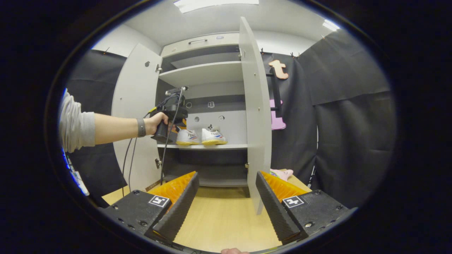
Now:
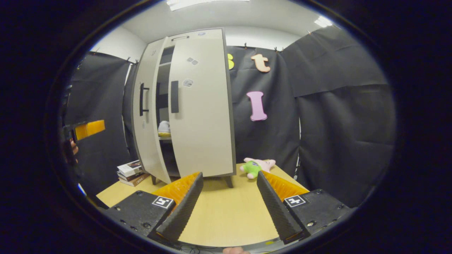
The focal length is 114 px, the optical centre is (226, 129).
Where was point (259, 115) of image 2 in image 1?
[278, 124]
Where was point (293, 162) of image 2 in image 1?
[309, 171]
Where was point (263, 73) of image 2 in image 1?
[282, 80]
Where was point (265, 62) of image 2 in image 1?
[283, 68]
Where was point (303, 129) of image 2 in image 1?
[320, 138]
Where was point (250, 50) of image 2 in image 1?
[267, 56]
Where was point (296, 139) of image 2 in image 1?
[313, 148]
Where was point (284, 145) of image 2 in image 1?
[301, 155]
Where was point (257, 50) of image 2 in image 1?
[274, 56]
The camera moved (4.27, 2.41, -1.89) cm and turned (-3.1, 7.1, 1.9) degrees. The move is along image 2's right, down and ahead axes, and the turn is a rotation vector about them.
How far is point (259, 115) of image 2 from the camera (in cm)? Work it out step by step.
In image 1: (278, 124)
Lens distortion: small
Without the rotation = (278, 124) rotated by (3.1, -7.1, -1.9) degrees = (262, 117)
Parallax in x = 262 - 259 = 3 px, too small to triangulate
Depth ~ 98.8 cm
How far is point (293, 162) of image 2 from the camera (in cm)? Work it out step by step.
In image 1: (309, 171)
Lens distortion: too large to triangulate
Depth ~ 107.2 cm
